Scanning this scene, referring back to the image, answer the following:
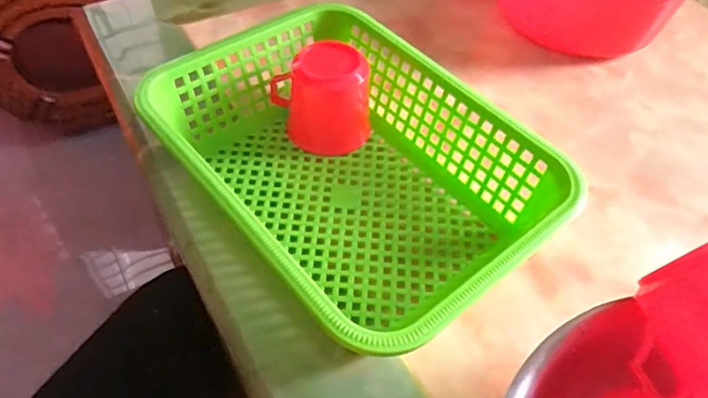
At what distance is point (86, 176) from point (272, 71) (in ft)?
2.66

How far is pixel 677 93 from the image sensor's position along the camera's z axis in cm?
58.5

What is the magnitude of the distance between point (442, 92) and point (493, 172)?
79mm

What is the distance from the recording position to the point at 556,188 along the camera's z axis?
392mm

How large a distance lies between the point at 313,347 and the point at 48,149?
974 millimetres

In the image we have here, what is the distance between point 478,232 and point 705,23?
0.47 meters

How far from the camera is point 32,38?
0.95m

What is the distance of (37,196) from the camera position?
113.2 centimetres

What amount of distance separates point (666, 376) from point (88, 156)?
3.696ft

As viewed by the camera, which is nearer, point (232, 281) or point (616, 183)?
point (232, 281)

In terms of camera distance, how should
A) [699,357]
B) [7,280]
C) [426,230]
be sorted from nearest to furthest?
[699,357] < [426,230] < [7,280]

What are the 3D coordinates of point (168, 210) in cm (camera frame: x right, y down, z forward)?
(-15.8, 1.0, 46.5)

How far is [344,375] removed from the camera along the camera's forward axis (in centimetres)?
36.9

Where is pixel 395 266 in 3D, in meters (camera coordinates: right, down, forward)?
(0.032, 0.052, 0.422)

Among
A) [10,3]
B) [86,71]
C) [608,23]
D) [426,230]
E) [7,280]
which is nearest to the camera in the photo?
[426,230]

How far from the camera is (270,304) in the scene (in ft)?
1.32

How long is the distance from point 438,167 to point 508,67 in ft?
0.65

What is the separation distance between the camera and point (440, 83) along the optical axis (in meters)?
0.45

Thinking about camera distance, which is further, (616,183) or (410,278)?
(616,183)

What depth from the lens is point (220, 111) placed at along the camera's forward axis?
0.48 metres

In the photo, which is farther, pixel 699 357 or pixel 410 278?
pixel 410 278

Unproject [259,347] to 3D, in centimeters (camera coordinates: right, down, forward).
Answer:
(-6.5, 10.3, 38.1)

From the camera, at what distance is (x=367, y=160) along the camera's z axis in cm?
49.1
